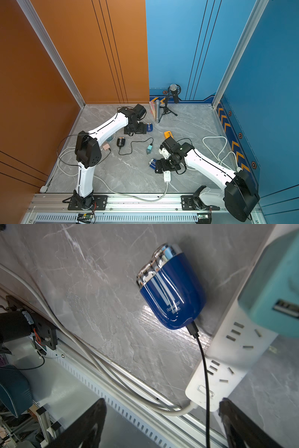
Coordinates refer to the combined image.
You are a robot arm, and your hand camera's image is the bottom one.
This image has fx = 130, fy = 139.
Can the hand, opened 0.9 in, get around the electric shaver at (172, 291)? No
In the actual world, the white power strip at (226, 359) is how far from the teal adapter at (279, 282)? 8.2 cm
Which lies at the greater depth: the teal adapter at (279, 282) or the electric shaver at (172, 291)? The electric shaver
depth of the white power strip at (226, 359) 12.1 cm
